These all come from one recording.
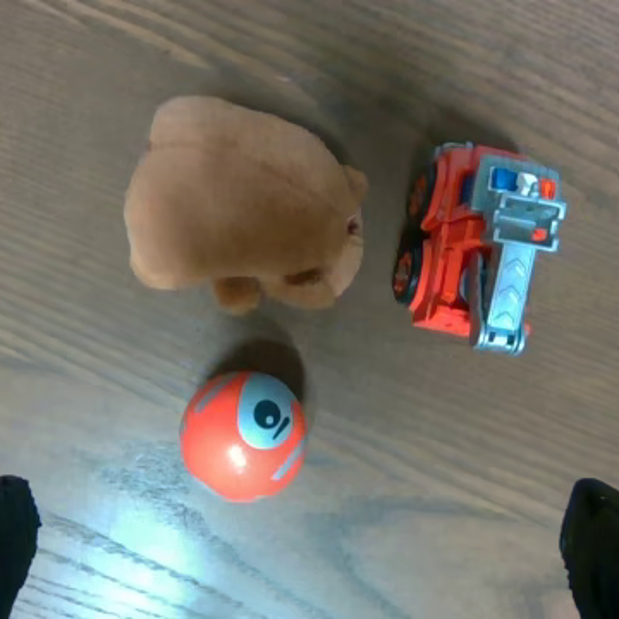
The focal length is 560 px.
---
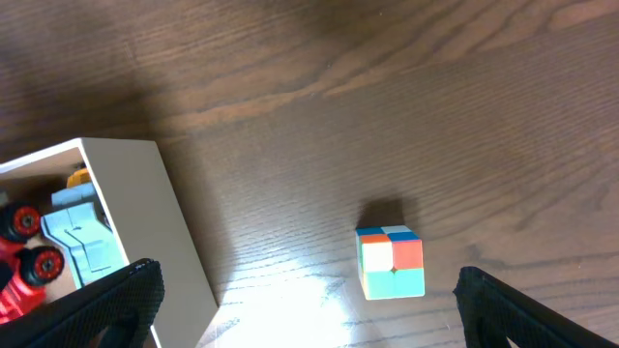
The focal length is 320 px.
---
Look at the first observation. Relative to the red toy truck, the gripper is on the left.
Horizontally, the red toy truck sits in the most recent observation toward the left.
